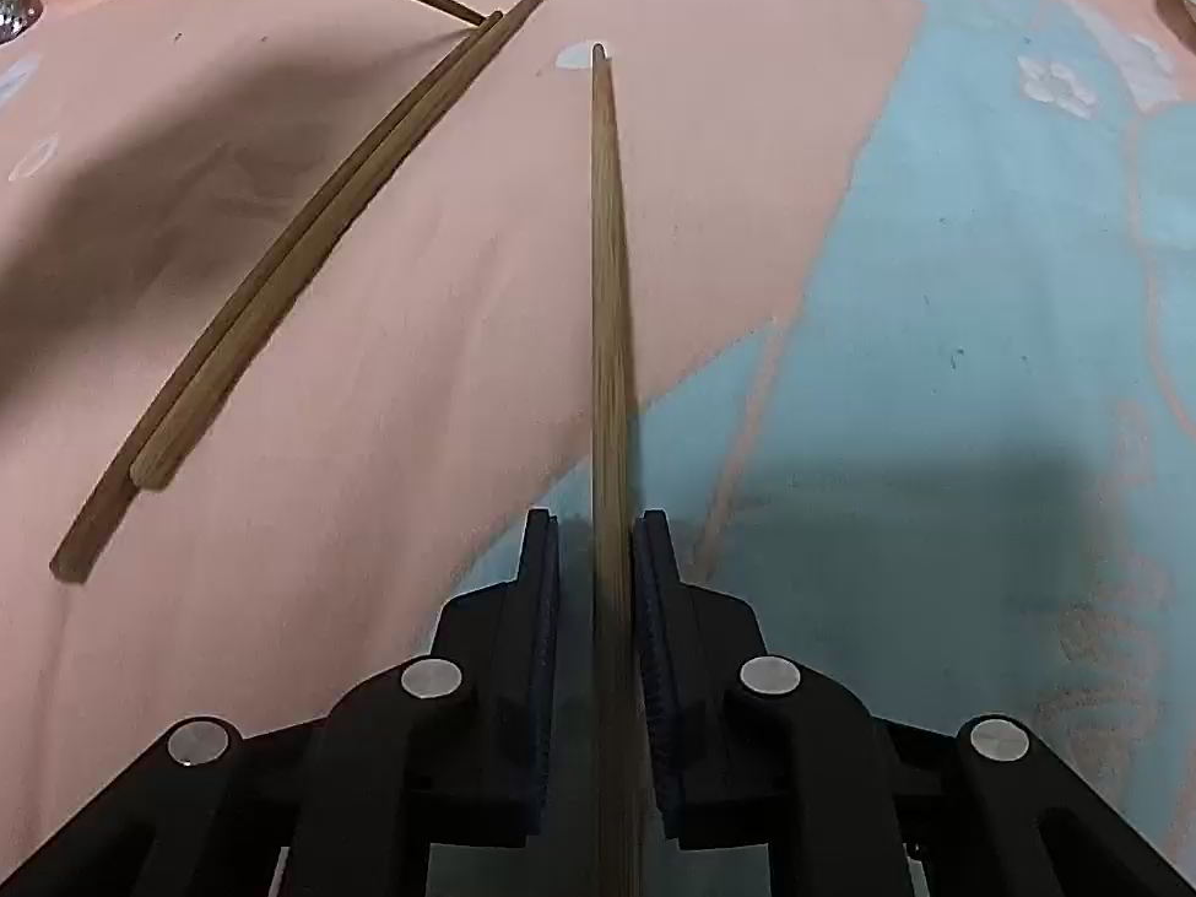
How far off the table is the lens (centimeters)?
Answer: 12.1 centimeters
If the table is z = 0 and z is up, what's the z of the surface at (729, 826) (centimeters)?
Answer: 4.2 centimeters
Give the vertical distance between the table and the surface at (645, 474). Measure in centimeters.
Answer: 0.0 centimeters
